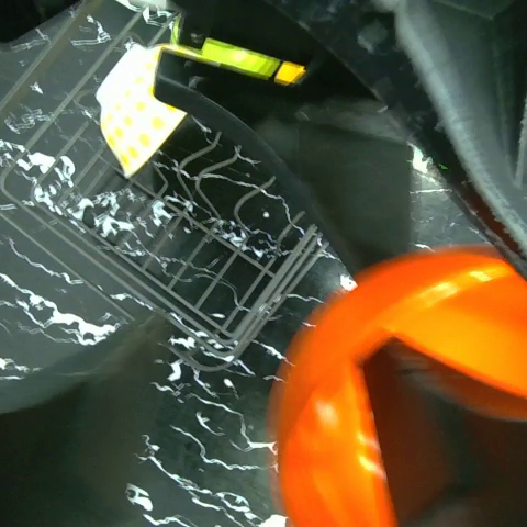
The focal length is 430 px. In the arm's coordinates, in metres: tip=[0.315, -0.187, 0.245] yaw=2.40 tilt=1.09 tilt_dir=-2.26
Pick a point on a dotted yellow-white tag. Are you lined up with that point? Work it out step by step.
Dotted yellow-white tag: at (137, 123)
Spot straight below the gripper: (288, 348)
Gap right in the image ≈ -0.102 m
Gap up in the image ≈ 0.154 m
Image right, in the arm's axes = (cos(yaw), sin(yaw)) = (cos(2.40), sin(2.40)) = (-0.737, 0.675)
Image up, in the arm's axes = (-sin(yaw), cos(yaw)) = (-0.675, -0.737)
Move = gap right · image right + gap up · image up = -0.102 · (-0.737, 0.675) + 0.154 · (-0.675, -0.737) = (-0.029, -0.182) m
Target = tip + move = (0.315, -0.187) + (-0.029, -0.182) = (0.286, -0.369) m
Distance to move = √((-0.029)² + (-0.182)²) = 0.184 m
Lined up (within 0.02 m)? 0.184 ≥ 0.02, so no
